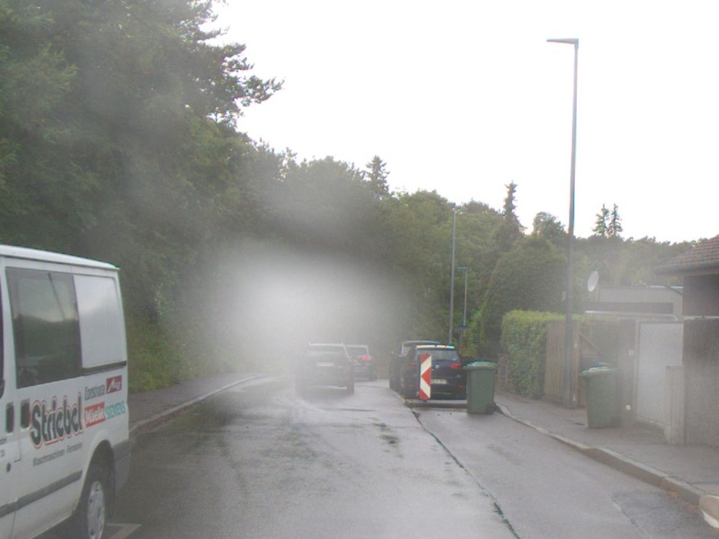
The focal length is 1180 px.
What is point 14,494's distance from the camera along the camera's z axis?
6272 millimetres

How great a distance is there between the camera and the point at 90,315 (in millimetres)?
7819

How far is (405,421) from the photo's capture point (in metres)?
22.5

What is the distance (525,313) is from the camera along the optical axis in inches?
1287

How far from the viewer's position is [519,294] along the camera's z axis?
124ft

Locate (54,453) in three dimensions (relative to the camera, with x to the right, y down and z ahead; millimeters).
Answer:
(-1748, 1010, 6828)

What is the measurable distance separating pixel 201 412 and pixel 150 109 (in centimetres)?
601

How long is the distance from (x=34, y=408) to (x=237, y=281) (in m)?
51.0

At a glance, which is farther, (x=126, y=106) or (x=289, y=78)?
(x=126, y=106)

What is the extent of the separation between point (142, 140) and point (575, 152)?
9.40 m

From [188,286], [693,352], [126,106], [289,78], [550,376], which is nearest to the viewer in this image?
[693,352]

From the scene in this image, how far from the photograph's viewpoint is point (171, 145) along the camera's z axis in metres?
24.0

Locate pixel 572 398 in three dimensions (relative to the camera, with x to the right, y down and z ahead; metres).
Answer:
(4.76, 2.75, 25.97)

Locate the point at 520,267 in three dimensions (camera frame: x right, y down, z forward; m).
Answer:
(5.23, -0.07, 37.89)

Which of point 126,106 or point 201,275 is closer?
point 126,106

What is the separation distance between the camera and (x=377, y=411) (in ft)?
91.4

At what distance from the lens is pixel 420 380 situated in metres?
27.6

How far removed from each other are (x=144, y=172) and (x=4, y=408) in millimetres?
17807

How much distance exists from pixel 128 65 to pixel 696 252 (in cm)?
2412

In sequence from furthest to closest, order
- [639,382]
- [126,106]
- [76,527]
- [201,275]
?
[201,275]
[126,106]
[639,382]
[76,527]

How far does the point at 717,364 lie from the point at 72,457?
11319mm

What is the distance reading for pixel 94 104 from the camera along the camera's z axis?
78.2 ft

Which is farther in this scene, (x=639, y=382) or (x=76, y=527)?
(x=639, y=382)
